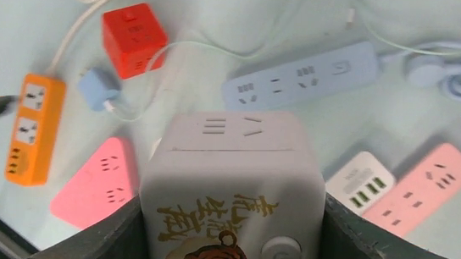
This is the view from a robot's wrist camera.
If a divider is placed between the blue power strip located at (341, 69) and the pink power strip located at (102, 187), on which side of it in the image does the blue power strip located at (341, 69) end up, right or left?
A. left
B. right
B.
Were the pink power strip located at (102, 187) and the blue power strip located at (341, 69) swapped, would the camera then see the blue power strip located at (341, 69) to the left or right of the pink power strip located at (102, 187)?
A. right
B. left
B.
